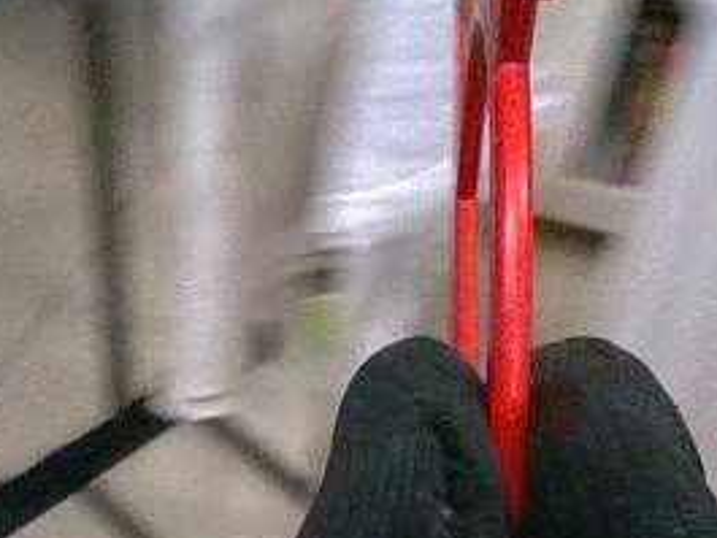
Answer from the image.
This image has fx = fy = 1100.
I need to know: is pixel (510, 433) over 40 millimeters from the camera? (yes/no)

Yes

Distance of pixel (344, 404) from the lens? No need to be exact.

83 millimeters

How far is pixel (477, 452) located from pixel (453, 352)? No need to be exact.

14 millimeters

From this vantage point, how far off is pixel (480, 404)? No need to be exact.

79 millimeters

